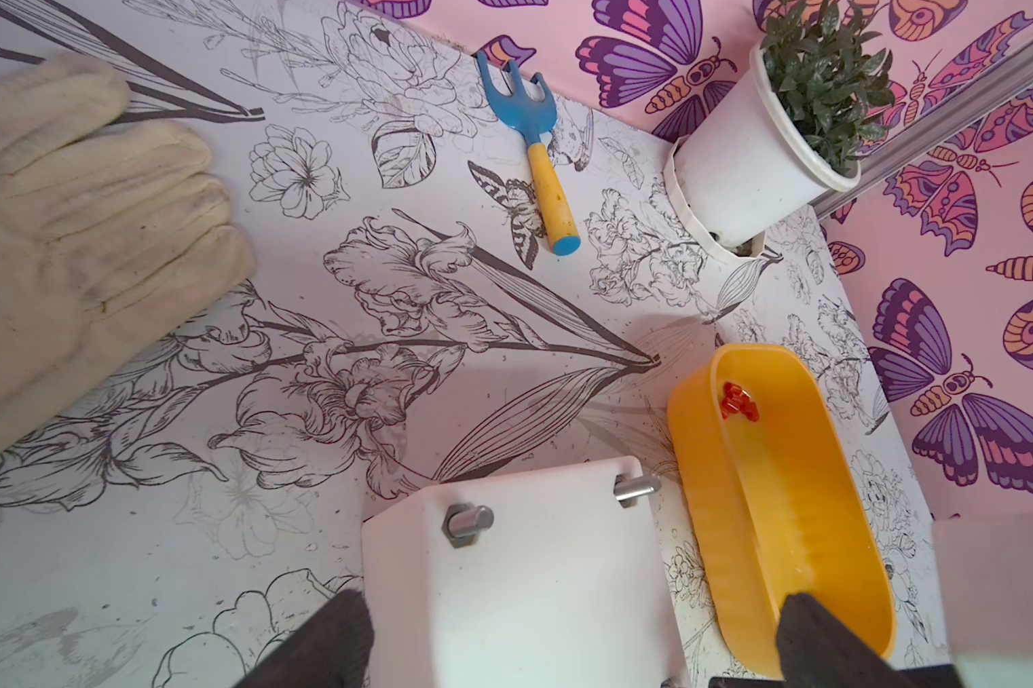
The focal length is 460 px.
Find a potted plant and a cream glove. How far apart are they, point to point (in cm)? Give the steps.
Potted plant: at (758, 165), depth ~ 45.3 cm
Cream glove: at (53, 228), depth ~ 20.8 cm
Gap across the image ~ 43.7 cm
Depth gap = 45.3 - 20.8 = 24.5 cm
Straight-line distance = sqrt(gap across the image**2 + depth gap**2) = sqrt(43.7**2 + 24.5**2) = 50.1 cm
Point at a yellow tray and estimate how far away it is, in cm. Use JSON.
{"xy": [709, 525], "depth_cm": 35.3}
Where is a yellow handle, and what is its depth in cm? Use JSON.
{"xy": [535, 151], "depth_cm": 40.7}
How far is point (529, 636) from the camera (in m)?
0.165
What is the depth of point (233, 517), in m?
0.216
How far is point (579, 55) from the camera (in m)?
0.481
